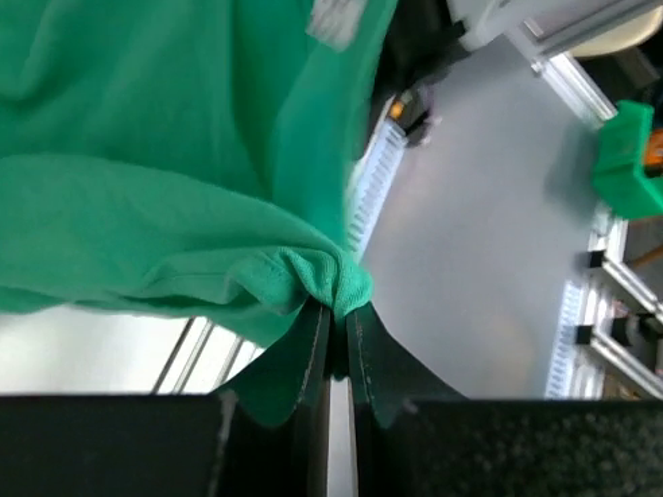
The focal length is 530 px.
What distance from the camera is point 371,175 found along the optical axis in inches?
22.81

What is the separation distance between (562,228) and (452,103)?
264 mm

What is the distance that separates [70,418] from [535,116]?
2.748 feet

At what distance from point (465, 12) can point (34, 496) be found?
1.628ft

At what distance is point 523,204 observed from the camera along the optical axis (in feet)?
2.389

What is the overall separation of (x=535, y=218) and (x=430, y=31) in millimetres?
367

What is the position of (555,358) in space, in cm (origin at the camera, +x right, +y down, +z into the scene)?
(30.8, 15.1, 71.7)

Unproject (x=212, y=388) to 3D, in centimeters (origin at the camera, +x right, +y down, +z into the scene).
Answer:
(-9.9, 11.6, 44.4)

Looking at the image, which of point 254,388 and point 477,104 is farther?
point 477,104

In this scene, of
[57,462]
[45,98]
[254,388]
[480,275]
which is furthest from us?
[480,275]

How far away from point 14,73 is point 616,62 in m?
2.694

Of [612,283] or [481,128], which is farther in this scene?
[612,283]

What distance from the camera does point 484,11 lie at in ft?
1.460

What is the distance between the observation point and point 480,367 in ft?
2.074

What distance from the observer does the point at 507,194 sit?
28.02 inches

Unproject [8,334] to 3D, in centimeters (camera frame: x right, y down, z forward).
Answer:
(-22.3, 5.9, 36.9)

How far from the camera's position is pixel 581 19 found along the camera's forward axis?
0.758 meters

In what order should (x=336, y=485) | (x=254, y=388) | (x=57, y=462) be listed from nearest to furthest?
(x=57, y=462) → (x=254, y=388) → (x=336, y=485)

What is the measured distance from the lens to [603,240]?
833mm

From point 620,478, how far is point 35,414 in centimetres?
3.7

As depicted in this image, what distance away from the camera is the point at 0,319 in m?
0.367

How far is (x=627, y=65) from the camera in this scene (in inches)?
92.57

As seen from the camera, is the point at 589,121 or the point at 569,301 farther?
the point at 589,121
